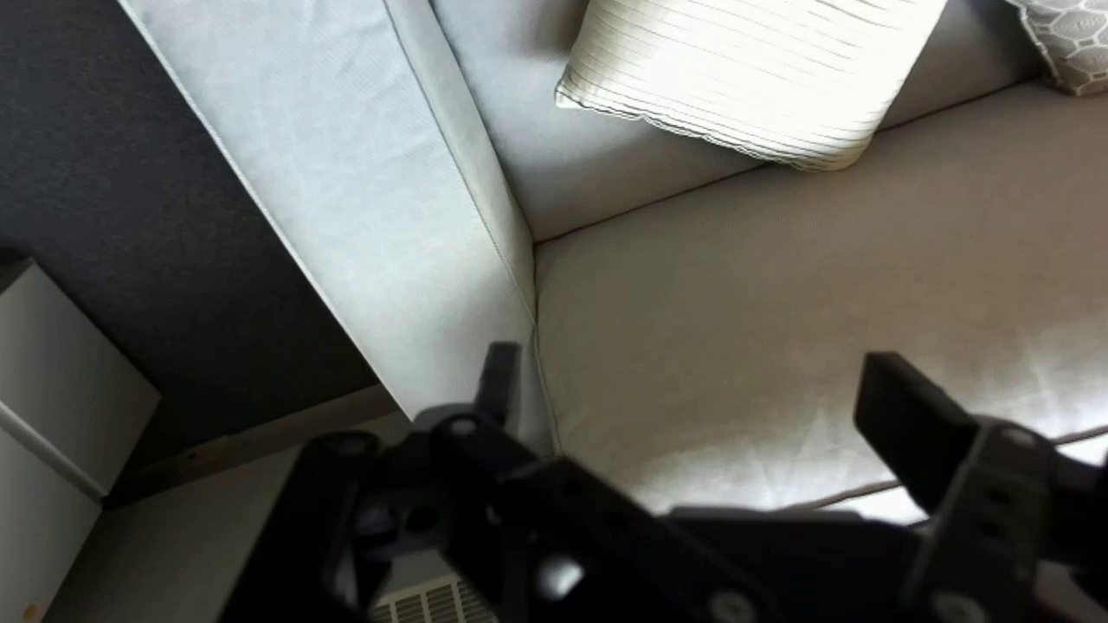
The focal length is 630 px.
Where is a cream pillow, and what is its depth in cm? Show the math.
Position in the image: (753, 78)
Opposite edges: (557, 85), (902, 85)
Size in the image = 902 - 557 = 345 px
Real size: about 39.5 cm
Distance from the camera = focal length * real size / size in the image = 630 * 39.5 / 345 = 72.1 cm
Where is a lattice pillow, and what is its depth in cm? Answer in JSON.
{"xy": [1073, 38], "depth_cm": 72.6}
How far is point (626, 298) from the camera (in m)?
0.783
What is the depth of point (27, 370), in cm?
115.3
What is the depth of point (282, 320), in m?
1.406
